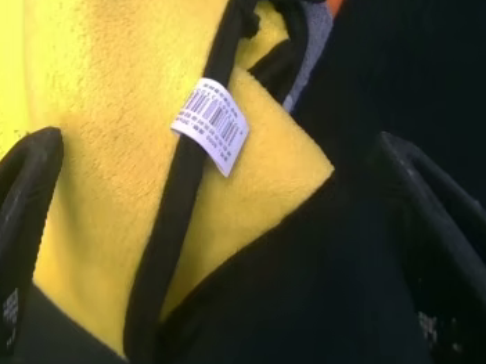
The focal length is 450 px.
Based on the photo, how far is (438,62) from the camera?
297 mm

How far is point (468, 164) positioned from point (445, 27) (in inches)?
3.44

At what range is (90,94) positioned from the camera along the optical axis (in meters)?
0.130

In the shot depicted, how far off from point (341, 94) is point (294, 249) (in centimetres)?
9.6

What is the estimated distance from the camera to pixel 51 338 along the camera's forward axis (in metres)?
0.237

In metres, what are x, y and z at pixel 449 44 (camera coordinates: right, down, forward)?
(0.127, -0.086, 0.298)

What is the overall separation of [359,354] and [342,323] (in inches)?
0.93

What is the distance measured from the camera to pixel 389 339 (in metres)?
0.298

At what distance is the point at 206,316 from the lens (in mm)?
262

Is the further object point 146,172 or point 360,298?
point 360,298

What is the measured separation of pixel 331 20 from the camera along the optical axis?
23.8 cm

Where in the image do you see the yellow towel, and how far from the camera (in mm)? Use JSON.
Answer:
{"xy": [99, 107], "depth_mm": 130}

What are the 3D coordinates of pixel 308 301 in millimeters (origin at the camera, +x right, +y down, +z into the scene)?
(38, 71, 280)

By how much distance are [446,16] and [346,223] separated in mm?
144

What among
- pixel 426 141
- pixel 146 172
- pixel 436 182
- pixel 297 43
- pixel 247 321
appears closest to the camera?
pixel 436 182

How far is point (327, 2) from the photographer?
0.229 meters

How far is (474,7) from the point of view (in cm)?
30.1

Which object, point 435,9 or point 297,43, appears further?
point 435,9
